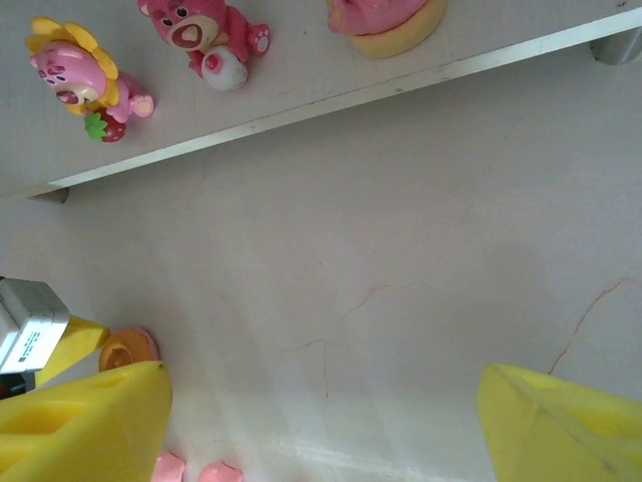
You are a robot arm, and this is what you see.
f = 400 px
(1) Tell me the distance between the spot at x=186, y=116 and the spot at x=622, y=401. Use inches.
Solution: 9.4 inches
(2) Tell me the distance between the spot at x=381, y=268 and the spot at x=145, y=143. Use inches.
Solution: 6.7 inches
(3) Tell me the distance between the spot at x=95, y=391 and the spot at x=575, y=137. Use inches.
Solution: 9.3 inches
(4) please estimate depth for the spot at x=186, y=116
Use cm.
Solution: 23.7 centimetres
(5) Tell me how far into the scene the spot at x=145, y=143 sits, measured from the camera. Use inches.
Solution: 9.9 inches
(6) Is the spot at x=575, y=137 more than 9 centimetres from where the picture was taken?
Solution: yep
